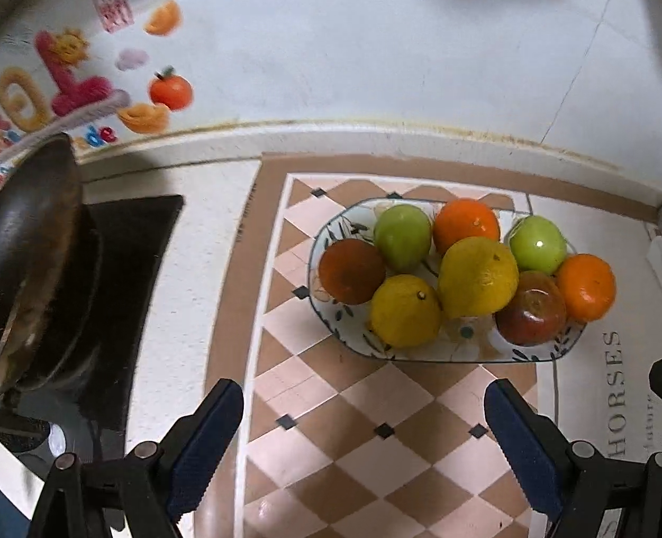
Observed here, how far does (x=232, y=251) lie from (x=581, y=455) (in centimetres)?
33.1

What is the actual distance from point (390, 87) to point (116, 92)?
1.099 ft

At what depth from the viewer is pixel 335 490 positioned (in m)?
0.224

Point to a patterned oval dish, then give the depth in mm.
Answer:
(543, 355), 232 mm

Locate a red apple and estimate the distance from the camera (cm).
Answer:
(532,308), 21.6 cm

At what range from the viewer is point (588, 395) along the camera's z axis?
0.752 ft

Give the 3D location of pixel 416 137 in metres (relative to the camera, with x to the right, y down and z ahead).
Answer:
(0.094, -0.151, 0.341)

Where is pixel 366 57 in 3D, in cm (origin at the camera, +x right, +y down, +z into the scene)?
(2.9, -20.7, 26.8)

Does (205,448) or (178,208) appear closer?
(205,448)

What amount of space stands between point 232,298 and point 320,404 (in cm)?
13.3

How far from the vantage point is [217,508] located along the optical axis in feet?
0.724

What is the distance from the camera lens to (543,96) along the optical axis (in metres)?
0.258

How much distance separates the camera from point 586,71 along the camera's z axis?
20.8cm

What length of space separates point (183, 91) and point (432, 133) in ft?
0.964

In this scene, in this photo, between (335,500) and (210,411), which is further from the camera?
(335,500)

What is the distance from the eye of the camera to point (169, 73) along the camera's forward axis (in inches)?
11.27

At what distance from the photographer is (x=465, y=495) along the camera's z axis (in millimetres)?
209

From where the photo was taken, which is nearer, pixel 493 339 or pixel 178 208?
pixel 493 339

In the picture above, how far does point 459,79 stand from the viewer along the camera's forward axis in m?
0.271

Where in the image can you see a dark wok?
[16,270]
